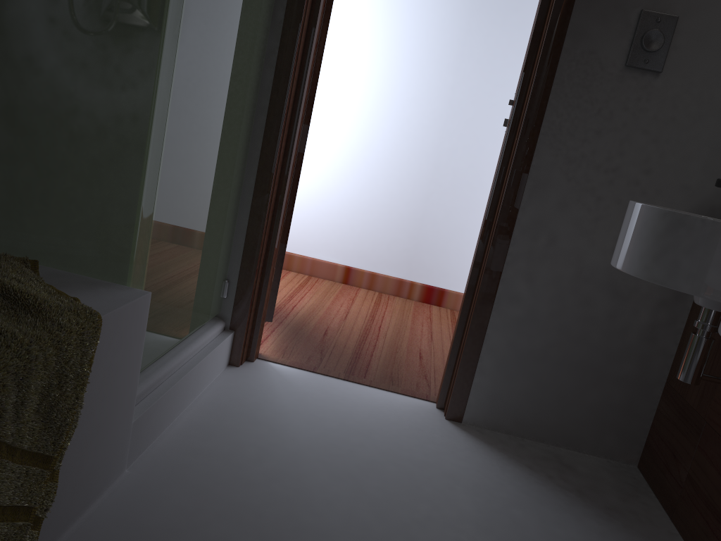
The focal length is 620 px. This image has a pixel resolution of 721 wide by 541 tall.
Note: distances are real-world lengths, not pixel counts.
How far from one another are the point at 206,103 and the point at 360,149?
2.04 m

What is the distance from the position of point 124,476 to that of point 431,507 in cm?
76

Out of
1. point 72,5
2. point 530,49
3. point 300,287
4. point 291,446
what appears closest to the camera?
point 72,5

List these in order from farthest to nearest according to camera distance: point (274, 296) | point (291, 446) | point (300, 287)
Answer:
1. point (300, 287)
2. point (274, 296)
3. point (291, 446)

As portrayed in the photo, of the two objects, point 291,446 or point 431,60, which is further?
point 431,60

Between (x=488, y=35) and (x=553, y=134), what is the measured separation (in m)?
1.68

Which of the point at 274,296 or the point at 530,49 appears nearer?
the point at 530,49

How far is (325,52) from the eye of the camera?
352 centimetres

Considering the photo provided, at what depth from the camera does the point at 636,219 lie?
1480mm

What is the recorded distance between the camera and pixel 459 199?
11.8ft

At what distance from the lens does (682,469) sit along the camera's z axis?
1815 mm

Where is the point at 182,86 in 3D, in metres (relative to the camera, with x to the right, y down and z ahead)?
(-0.41, -0.42, 1.45)

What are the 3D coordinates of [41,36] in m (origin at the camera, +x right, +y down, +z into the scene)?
(-0.68, -0.50, 1.33)

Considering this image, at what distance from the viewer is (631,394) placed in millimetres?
2075

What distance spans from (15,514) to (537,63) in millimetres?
1773

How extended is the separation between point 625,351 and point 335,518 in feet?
3.73

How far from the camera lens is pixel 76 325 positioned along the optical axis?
1076mm

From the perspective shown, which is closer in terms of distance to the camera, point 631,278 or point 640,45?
point 640,45

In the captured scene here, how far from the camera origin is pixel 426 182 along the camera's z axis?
359 centimetres

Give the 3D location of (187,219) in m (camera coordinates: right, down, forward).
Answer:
(-0.46, -0.14, 1.67)

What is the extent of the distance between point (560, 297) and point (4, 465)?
5.40ft

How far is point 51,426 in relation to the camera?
1030mm

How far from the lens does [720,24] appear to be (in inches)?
72.4
